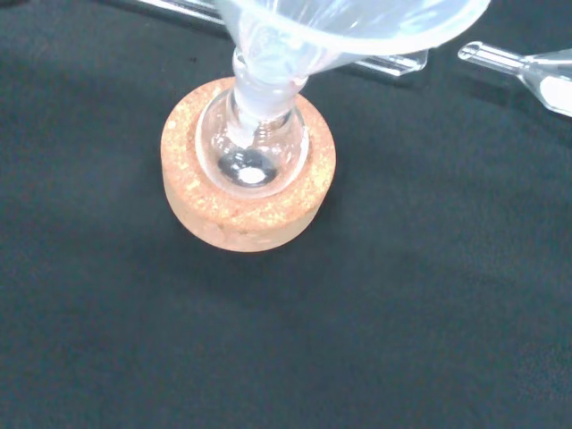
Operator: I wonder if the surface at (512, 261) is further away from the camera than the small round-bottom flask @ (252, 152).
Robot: yes
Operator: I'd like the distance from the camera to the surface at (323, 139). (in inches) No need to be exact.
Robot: 10 in
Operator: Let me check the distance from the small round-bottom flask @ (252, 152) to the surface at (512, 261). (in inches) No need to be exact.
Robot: 6 in
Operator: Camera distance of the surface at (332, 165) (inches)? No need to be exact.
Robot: 10 in
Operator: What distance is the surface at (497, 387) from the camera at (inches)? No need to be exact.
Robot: 10 in
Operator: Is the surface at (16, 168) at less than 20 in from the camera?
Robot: yes
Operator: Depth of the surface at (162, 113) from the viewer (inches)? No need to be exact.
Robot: 11 in
